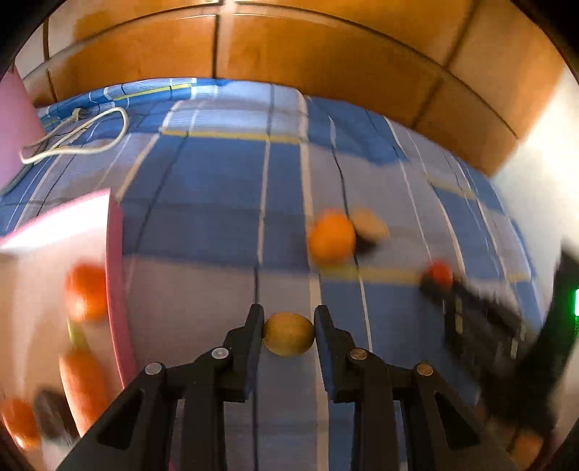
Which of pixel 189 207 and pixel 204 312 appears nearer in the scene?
pixel 204 312

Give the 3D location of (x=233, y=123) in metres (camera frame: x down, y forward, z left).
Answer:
(-0.152, 0.225, 0.064)

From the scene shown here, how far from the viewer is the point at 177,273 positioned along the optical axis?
0.453 ft

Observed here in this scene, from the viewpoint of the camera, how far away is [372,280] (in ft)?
0.56

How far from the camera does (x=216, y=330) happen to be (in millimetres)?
126

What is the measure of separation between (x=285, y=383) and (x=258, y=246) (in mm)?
98

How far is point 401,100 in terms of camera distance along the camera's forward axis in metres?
0.30

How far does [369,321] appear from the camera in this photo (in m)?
0.15

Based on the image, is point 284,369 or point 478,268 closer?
point 284,369

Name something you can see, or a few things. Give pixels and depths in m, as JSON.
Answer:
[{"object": "pink box", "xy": [114, 275], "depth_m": 0.108}, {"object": "brownish fruit", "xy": [288, 334], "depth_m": 0.109}]

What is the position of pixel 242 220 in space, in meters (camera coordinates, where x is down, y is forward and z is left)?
(-0.025, 0.172, 0.035)

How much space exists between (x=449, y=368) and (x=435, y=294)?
0.07 m

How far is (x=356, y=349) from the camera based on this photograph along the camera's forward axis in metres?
0.08

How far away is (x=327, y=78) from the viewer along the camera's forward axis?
0.28 m

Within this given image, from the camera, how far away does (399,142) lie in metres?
0.29

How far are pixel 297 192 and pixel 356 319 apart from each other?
120 millimetres

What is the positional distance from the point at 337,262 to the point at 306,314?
43mm
